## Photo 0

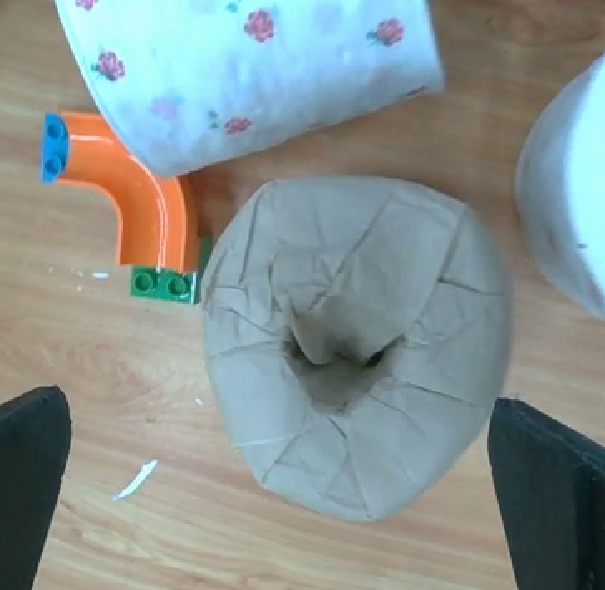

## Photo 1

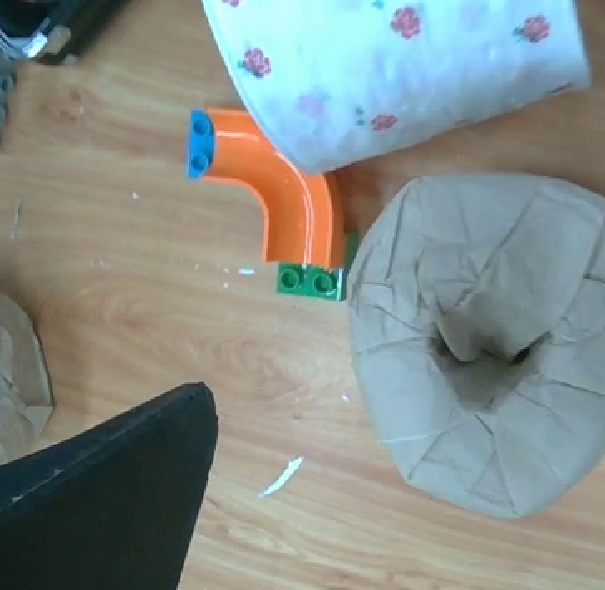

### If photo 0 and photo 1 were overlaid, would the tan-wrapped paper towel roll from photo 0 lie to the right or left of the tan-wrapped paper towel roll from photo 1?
Left.

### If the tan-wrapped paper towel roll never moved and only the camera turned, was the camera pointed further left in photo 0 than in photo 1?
No.

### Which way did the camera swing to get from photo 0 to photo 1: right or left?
Left.

